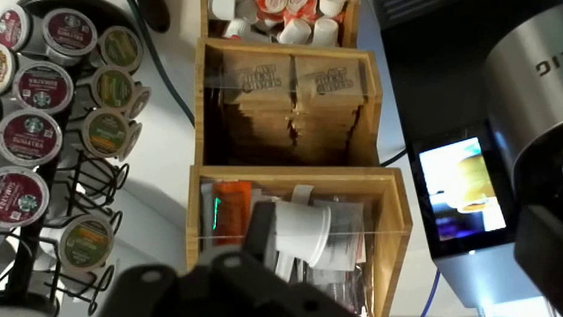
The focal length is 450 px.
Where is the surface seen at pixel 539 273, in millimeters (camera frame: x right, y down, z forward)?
(82, 37, 138)

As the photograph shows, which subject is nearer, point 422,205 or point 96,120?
point 422,205

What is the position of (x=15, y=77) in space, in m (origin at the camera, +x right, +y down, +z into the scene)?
(-0.244, -0.074, 0.435)

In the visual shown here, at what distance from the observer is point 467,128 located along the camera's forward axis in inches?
16.79

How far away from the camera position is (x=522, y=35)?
0.32 metres

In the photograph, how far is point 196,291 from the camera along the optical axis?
11.2 cm

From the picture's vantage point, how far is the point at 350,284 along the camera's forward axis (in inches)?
15.43

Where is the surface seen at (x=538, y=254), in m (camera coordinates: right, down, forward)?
(0.082, 0.031, 0.139)

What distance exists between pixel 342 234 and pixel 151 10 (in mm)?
328

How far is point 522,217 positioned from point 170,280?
0.12m

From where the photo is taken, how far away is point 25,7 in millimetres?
485

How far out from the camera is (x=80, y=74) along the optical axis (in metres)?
0.48

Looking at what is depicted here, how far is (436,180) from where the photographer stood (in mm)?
413

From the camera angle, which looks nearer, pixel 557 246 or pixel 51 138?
pixel 557 246

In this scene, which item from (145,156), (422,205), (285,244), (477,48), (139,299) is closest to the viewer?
(139,299)

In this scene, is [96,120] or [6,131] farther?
[96,120]

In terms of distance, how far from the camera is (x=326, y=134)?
44.7 centimetres

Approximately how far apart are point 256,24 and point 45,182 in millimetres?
257

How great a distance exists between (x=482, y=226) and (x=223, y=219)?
0.724 feet

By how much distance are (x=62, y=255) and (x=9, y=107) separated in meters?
0.15

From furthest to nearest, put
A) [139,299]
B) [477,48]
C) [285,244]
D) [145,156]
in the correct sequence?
[145,156] → [477,48] → [285,244] → [139,299]

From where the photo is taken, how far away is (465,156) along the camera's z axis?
413mm

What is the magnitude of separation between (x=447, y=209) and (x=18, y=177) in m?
0.38
